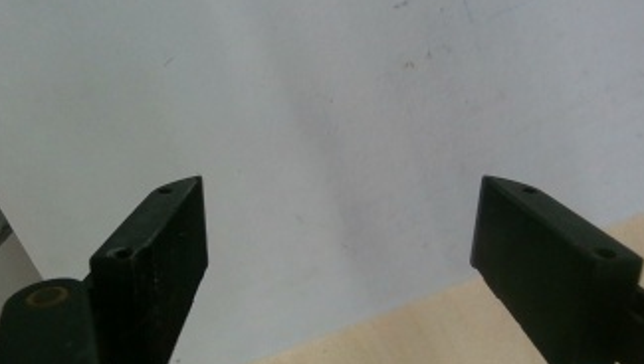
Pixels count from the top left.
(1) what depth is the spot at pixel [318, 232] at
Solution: 8.7 inches.
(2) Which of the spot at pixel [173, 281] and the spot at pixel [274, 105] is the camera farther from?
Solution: The spot at pixel [274, 105].
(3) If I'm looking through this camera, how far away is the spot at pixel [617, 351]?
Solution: 2.9 inches.
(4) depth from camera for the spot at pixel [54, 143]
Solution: 8.1 inches.
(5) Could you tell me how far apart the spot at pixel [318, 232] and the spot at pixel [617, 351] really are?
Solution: 6.2 inches.
